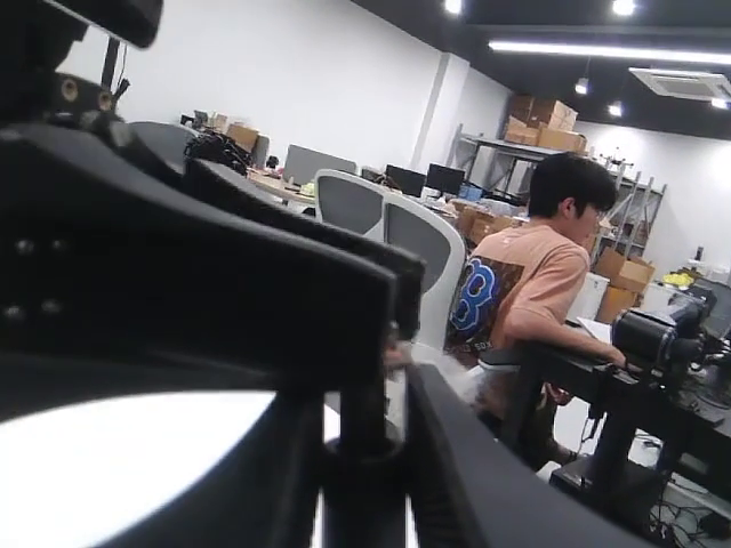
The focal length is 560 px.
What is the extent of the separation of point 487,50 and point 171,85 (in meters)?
3.777

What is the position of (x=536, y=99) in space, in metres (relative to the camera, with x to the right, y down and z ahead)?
(2.253, -1.966, 7.449)

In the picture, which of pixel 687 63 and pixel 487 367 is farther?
pixel 687 63

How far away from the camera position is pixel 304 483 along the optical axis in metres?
0.083

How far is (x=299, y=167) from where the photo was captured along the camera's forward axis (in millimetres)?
4758

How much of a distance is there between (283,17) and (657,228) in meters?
4.902

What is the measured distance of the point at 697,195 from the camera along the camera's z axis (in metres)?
6.571

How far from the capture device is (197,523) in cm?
6.3

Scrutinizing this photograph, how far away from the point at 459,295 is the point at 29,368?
1744 mm

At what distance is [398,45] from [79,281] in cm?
663.2

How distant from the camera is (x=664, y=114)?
6.701m

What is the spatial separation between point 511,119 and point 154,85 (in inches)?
181.53

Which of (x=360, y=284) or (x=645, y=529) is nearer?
(x=360, y=284)

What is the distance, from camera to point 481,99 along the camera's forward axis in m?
7.340

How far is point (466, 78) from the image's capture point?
710.3cm

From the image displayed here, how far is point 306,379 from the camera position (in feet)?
0.336

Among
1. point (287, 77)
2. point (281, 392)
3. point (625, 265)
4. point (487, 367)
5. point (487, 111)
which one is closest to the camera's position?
point (281, 392)

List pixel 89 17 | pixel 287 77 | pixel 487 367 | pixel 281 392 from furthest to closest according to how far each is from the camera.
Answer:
1. pixel 287 77
2. pixel 487 367
3. pixel 89 17
4. pixel 281 392

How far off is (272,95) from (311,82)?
1.565 ft

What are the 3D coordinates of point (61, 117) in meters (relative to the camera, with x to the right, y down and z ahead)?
(-0.083, -0.036, 0.154)

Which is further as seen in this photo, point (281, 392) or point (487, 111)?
point (487, 111)

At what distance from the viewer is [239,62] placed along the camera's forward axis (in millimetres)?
5173

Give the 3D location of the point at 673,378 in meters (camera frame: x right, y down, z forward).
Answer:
(0.664, 0.280, 1.223)
